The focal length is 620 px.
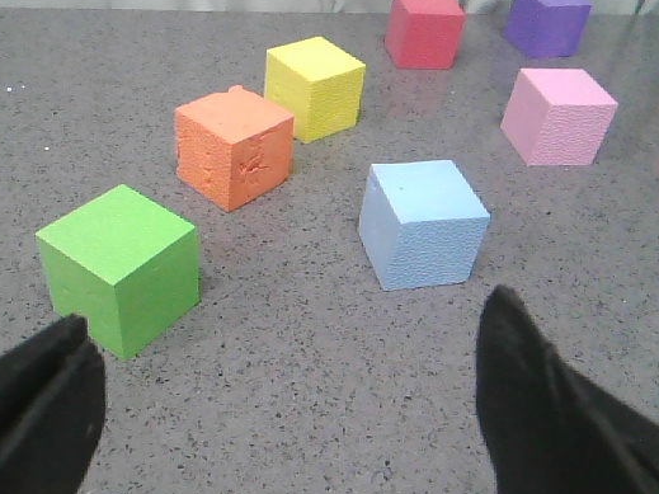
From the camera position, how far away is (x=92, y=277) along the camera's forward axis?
12.33 inches

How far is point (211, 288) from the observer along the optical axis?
0.39 meters

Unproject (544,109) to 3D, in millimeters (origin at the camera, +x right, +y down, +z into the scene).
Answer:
(173, -111, 510)

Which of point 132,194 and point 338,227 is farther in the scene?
point 338,227

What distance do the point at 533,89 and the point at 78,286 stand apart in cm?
39.2

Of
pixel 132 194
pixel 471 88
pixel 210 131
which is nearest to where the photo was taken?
pixel 132 194

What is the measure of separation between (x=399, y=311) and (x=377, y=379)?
55 millimetres

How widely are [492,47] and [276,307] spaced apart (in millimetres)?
476

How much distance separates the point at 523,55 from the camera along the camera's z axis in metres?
0.71

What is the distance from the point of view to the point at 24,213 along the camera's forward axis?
0.43m

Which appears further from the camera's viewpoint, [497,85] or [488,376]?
[497,85]

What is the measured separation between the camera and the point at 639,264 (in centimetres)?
45.8

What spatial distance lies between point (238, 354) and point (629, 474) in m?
0.30

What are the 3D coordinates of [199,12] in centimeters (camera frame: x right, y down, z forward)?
(-15.0, -27.1, 70.9)

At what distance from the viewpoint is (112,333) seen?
0.34 m

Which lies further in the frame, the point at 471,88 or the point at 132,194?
the point at 471,88

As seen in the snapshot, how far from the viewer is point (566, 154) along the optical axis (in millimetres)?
538

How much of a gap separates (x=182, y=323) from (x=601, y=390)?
312 mm

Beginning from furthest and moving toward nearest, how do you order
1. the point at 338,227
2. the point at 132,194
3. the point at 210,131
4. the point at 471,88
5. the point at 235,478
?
the point at 471,88 → the point at 338,227 → the point at 210,131 → the point at 132,194 → the point at 235,478

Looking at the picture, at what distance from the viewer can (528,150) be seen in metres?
0.54

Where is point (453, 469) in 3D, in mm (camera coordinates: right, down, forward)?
(63, 112, 323)

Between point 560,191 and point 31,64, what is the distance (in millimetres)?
493

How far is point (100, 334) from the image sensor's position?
0.34 m
